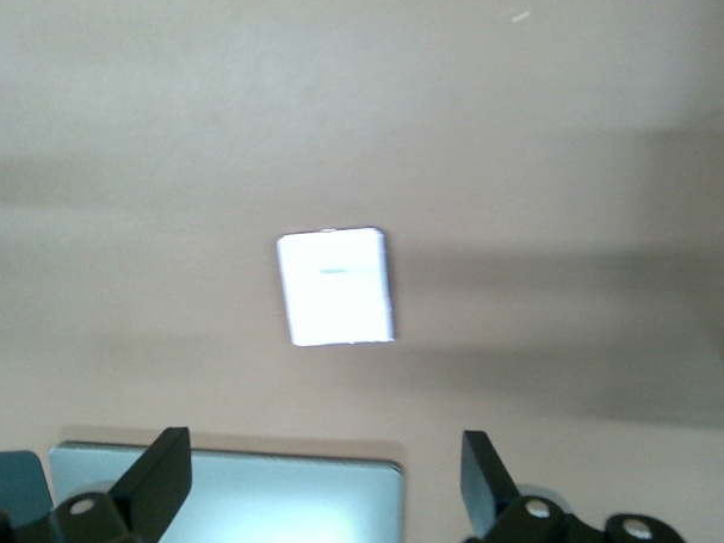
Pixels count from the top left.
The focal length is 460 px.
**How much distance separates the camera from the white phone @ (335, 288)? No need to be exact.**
Roughly 35 cm

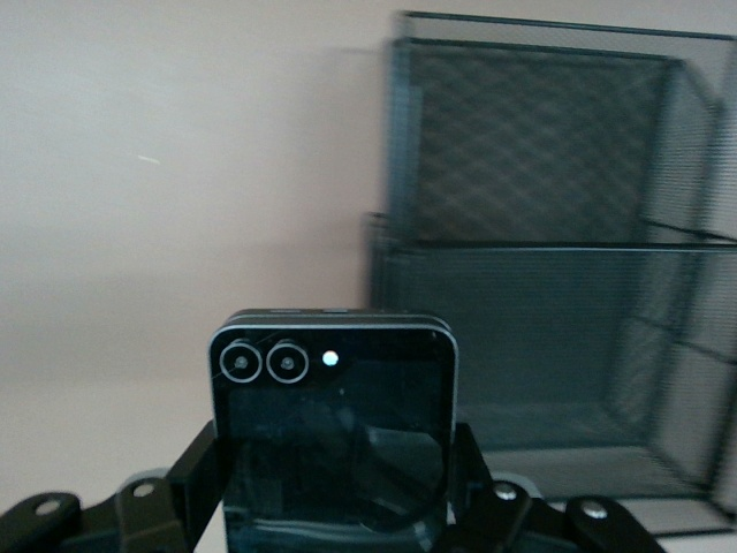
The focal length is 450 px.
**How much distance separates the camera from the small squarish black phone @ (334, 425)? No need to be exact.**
Roughly 13 cm

